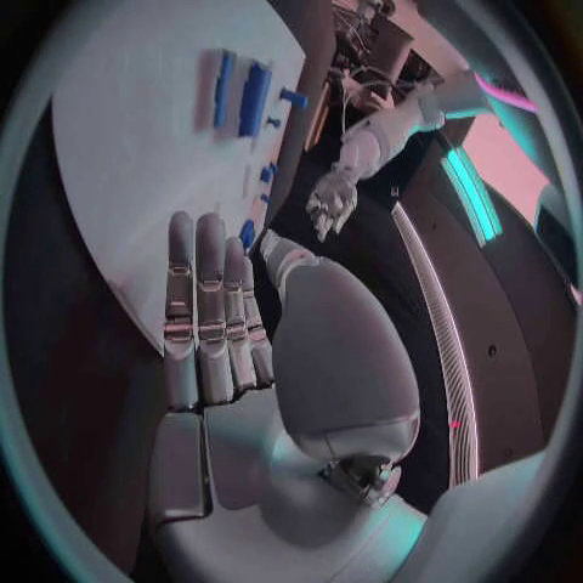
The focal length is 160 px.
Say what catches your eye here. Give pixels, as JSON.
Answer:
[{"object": "board", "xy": [146, 159]}]

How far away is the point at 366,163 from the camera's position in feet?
1.017

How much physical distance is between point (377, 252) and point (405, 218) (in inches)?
63.23

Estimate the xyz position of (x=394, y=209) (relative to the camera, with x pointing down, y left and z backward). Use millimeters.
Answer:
(-1341, -2203, -2820)

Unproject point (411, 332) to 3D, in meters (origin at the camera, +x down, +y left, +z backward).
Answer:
(0.314, -1.141, -1.243)

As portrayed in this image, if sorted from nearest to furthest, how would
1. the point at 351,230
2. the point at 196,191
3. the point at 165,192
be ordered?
the point at 165,192 < the point at 196,191 < the point at 351,230

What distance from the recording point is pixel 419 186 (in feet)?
6.782

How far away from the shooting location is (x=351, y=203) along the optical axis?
1.109ft

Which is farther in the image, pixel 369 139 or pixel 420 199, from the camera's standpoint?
pixel 420 199

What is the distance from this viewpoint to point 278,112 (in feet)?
0.745

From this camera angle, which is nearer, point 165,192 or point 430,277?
point 165,192

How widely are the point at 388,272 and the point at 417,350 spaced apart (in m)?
0.702

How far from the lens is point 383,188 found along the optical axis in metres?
2.617

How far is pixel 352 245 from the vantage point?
4.853 feet

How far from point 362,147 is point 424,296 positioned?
2.207 meters

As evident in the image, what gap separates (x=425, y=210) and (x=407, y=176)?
2.653 ft

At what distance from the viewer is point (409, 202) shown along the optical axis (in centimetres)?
236.3

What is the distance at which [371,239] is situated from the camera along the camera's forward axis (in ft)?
5.645
